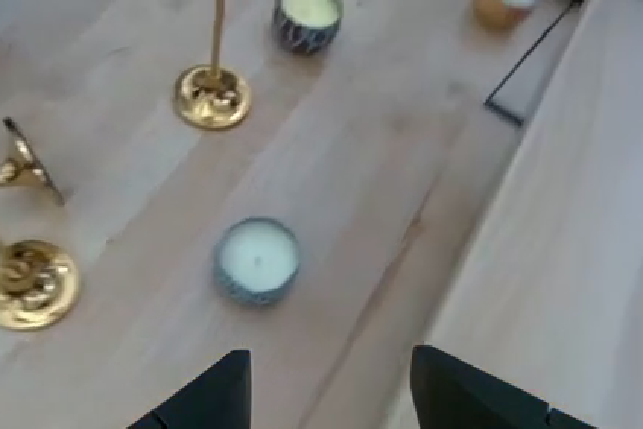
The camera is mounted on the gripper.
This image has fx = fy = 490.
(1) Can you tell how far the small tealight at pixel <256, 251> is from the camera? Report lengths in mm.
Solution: about 355 mm
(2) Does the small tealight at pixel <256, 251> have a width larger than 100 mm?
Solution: no
